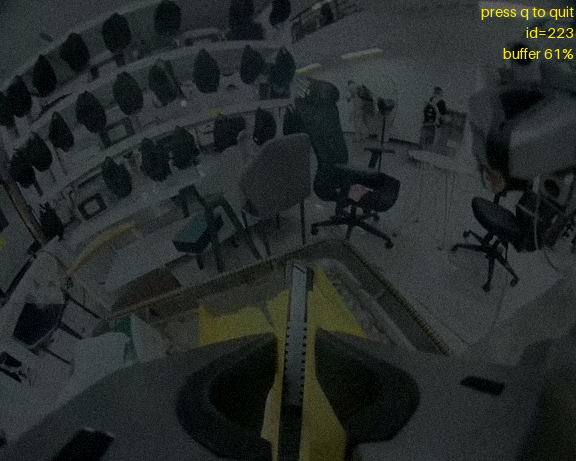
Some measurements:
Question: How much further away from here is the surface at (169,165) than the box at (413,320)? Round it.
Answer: 71 centimetres

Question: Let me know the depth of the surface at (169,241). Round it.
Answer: 135 centimetres

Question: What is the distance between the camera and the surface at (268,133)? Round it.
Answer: 109 centimetres

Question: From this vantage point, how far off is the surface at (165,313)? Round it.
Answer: 29 centimetres

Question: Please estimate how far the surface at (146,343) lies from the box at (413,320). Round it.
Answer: 40 centimetres

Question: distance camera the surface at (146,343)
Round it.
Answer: 16 centimetres

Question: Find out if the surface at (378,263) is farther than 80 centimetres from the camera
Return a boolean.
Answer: true

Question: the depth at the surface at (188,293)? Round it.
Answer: 30 centimetres

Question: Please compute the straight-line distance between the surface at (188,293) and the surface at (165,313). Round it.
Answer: 7 centimetres

